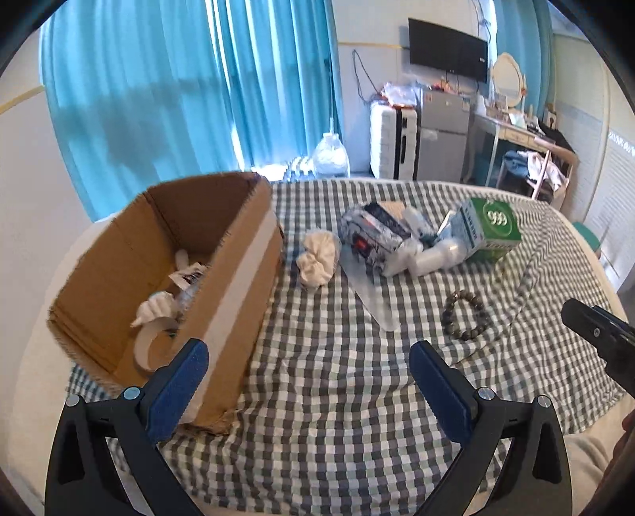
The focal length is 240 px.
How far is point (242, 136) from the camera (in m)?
1.81
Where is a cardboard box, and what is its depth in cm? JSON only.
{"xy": [486, 224], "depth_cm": 27.1}
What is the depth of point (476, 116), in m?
1.30
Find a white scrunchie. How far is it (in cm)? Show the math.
Pixel: (318, 262)
Edges: (308, 286), (327, 231)
Size in pixels = √((327 − 308)² + (286 − 231)²) = 58 px
True size ≈ 8.1 cm
Distance = focal length × true size / size in pixels = 240 × 8.1 / 58 = 33.5 cm
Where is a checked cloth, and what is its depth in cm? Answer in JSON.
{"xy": [333, 430], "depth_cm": 20.4}
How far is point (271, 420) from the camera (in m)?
0.21
